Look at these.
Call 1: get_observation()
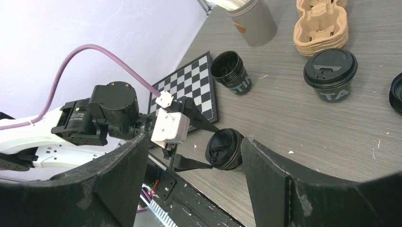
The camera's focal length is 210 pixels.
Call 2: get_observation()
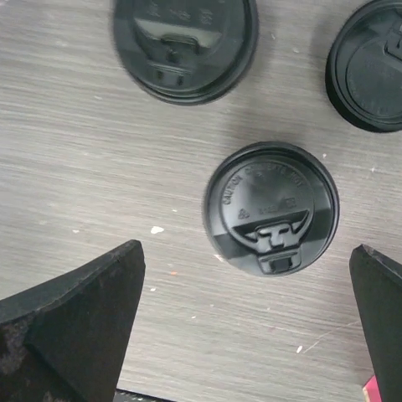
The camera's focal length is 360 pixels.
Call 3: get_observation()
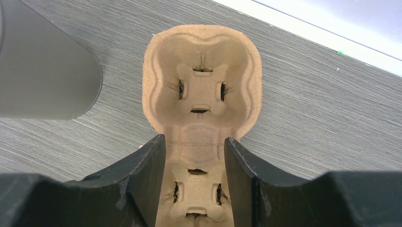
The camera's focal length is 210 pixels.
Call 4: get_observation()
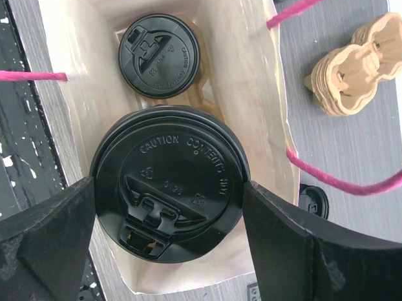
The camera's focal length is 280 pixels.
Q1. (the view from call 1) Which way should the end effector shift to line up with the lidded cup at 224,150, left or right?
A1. right

